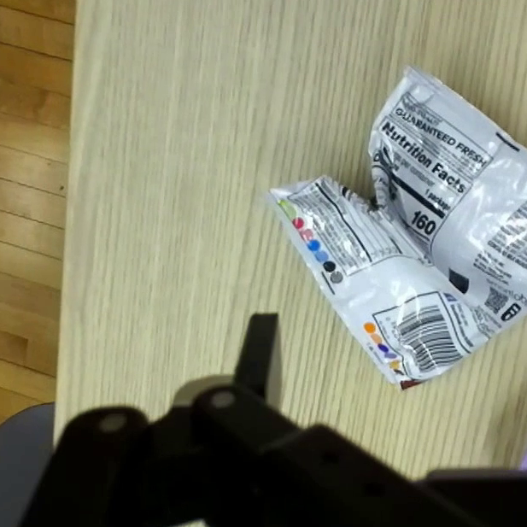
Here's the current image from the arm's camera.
Input: Before I do anything, I need to know how wide the crumpled silver chip bag is. Tell me briefly.
Output: 110 mm or so.
